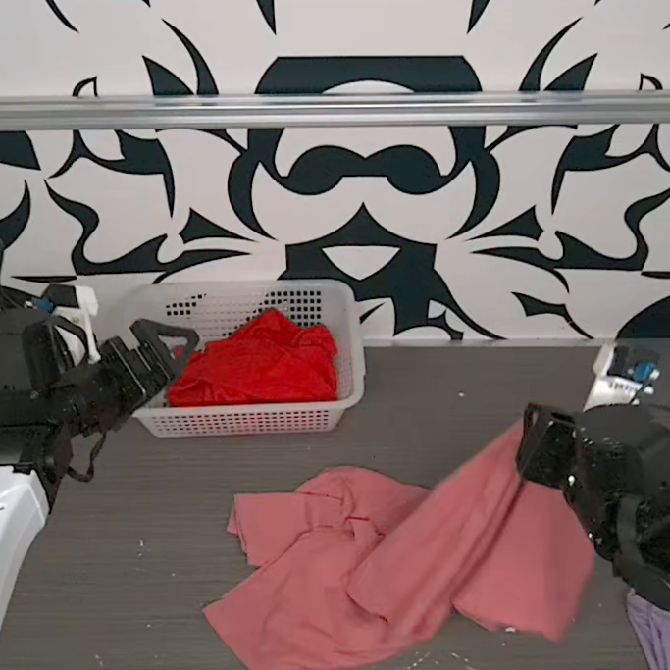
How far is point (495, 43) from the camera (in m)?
0.904
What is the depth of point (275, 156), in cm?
102.6
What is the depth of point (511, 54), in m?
0.920
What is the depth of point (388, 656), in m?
0.897
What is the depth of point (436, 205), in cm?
109.0
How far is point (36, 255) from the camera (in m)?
1.143
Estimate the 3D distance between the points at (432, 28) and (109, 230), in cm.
53.6
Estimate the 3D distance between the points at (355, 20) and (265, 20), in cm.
10.8
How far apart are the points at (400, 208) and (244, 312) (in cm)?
30.2
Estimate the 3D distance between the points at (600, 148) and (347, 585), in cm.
68.0
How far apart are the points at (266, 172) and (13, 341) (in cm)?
56.1
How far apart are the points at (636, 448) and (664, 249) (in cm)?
75.4
